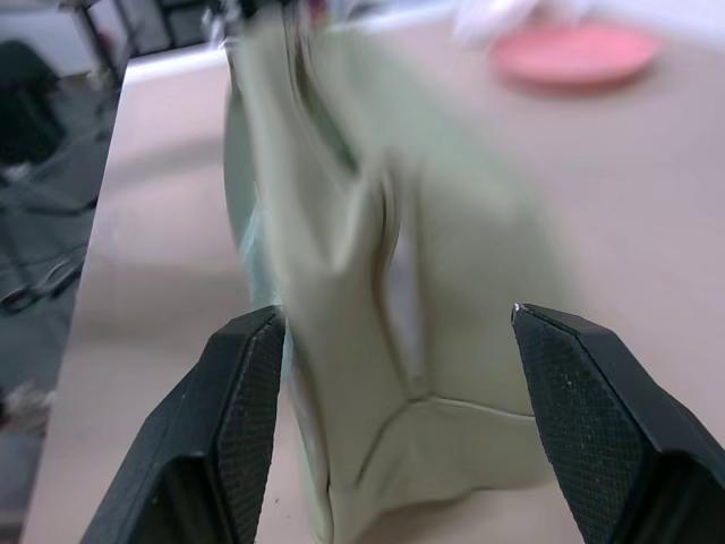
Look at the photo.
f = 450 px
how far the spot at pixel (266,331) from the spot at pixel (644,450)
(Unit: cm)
6.2 centimeters
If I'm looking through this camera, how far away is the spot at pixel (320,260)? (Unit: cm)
10.3 centimeters
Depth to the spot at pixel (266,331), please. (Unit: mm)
84 millimeters
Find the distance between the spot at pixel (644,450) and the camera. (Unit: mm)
59 millimeters
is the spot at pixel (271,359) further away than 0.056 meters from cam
yes
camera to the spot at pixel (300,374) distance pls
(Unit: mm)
102 millimeters
